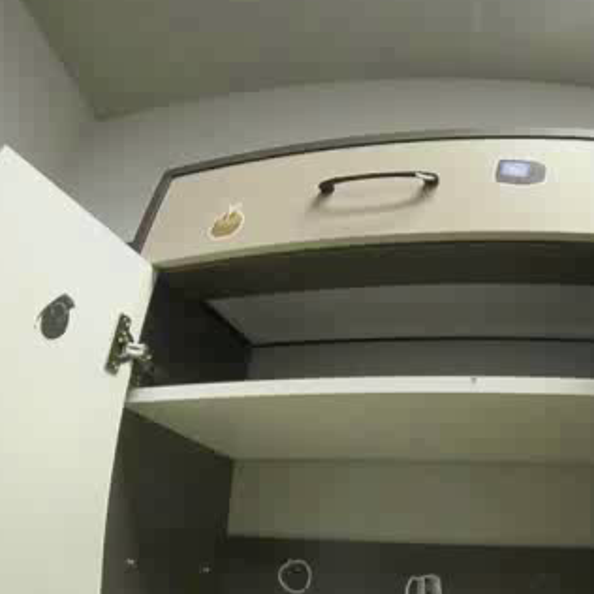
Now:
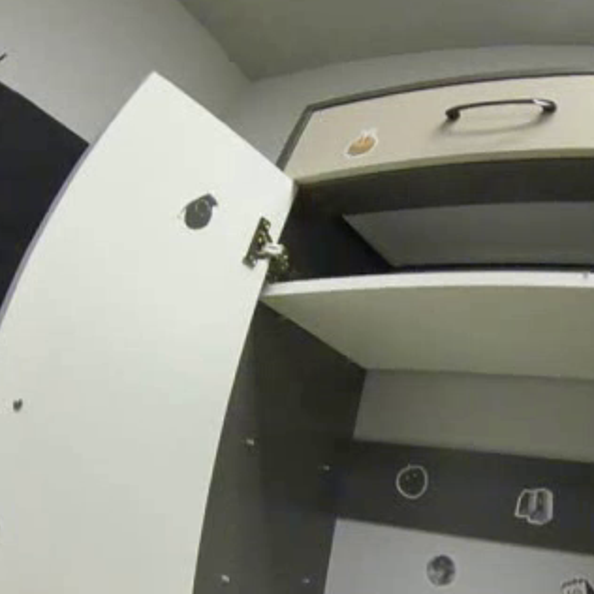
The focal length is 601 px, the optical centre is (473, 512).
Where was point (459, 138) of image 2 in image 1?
[334, 217]
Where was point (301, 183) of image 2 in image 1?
[161, 268]
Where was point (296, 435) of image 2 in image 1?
[171, 537]
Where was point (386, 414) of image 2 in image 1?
[260, 507]
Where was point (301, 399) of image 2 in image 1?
[173, 500]
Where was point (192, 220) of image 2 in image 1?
[49, 329]
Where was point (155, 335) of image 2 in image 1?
[26, 462]
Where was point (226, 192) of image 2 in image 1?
[83, 292]
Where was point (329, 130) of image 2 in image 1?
[191, 203]
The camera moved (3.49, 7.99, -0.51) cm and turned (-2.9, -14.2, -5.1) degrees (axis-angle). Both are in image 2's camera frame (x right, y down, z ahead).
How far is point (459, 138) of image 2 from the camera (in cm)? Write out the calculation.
In image 1: (334, 217)
Lens distortion: too large to triangulate
Estimated depth ~ 49.7 cm
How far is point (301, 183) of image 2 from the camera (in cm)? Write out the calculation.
In image 1: (161, 268)
Lens distortion: too large to triangulate
Estimated depth ~ 55.3 cm
